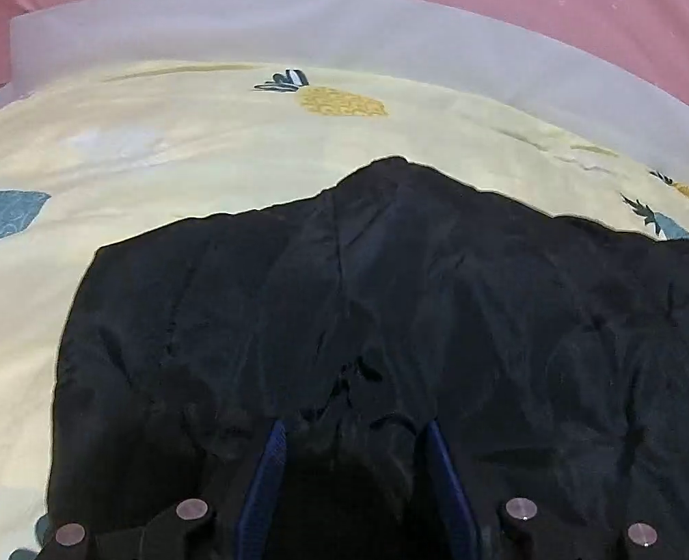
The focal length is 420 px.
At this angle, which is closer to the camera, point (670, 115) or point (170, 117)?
point (170, 117)

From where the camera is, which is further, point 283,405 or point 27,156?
point 27,156

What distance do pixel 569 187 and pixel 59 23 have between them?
82.7 centimetres

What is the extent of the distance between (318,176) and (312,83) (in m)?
0.256

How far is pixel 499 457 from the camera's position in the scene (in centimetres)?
13.8

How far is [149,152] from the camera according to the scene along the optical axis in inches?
13.45

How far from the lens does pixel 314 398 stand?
0.139 meters

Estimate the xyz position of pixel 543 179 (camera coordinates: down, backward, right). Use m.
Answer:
(-0.129, -0.469, 0.244)

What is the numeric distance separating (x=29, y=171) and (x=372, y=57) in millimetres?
486

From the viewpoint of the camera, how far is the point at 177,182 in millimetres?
311

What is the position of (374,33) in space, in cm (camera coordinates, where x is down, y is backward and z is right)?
(-36.8, -54.5, 4.2)

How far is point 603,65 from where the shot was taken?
54.3 cm

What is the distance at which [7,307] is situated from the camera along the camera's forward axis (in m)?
0.183

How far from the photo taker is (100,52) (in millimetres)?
529

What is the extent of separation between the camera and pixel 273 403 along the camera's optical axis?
135mm

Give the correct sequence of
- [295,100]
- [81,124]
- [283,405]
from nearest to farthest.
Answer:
[283,405] < [81,124] < [295,100]

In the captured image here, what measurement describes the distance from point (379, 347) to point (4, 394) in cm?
17.7

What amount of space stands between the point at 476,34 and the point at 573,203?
30.8 cm

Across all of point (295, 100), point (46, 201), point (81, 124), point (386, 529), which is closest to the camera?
point (386, 529)

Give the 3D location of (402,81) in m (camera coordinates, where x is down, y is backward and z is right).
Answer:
(-0.302, -0.582, 0.086)

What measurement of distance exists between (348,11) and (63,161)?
1.434 feet

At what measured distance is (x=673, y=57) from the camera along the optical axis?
1.657 feet

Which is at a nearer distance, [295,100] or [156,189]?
[156,189]
